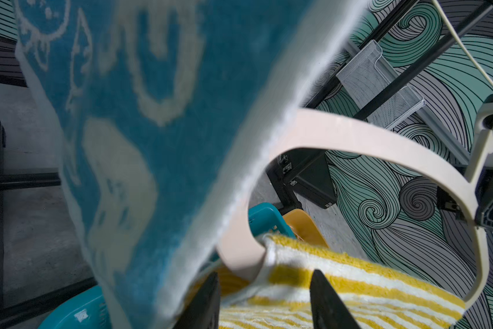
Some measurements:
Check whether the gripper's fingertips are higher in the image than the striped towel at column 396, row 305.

Yes.

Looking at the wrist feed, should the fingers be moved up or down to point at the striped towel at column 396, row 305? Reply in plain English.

Camera frame says down.

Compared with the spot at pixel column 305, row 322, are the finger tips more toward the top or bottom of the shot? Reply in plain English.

The finger tips are closer to the top edge than the spot at pixel column 305, row 322.

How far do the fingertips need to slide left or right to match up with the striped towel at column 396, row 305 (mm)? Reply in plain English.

That's 114 mm right.

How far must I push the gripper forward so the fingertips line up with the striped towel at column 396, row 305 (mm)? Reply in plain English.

Around 38 mm to go.

